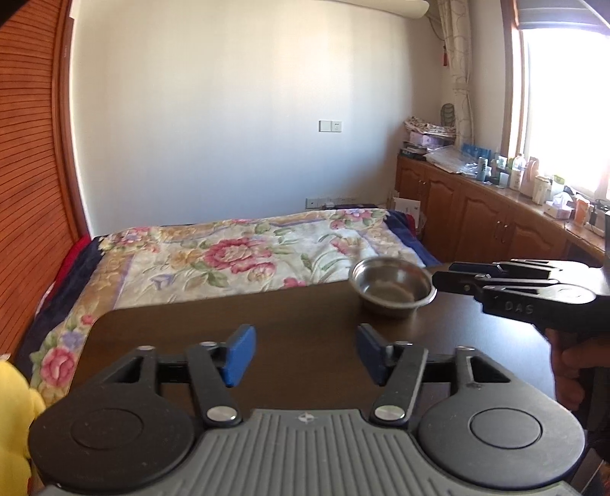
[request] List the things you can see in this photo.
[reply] A metal bowl, a dark table, a bed with a floral cover, wooden cabinets with assorted items on top, a window with a curtain, a yellow plush-looking object, a gripper, and a hand holding another black device.
[request] distance camera the surface at (438, 238)
[reply] 183.7cm
[request] is the floral quilt @ (236, 255) behind the small steel bowl @ (392, 284) depth-wise
(yes/no)
[reply] Yes
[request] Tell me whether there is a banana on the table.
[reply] No, there isn't.
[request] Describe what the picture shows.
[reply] A black gripper with blue-tipped fingers faces a dark table holding a shiny metal bowl, while a hand holds a similar device at the right, in a bedroom with a flowery bedspread and wooden cabinets by a bright window.
[request] Give an estimate of the distance between the dark wooden table @ (297, 324) and the small steel bowl @ (392, 284).
[reply] 16.9cm
